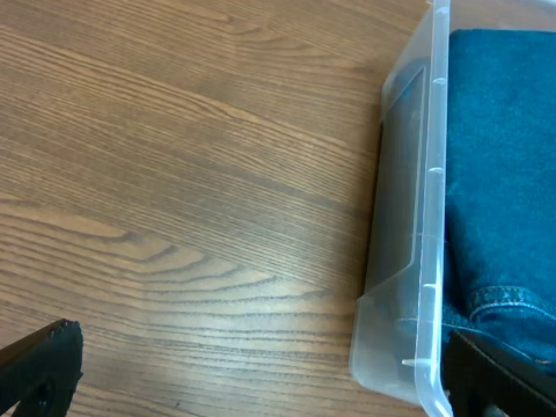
Query: how far do the fingers have to go forward to get to the jeans @ [538, 162]
Answer in cm.
Result: 20.7
Query: How far is the jeans @ [538, 162] laterally from where the fingertips are in cm? Count left as positive.
Result: -21.7
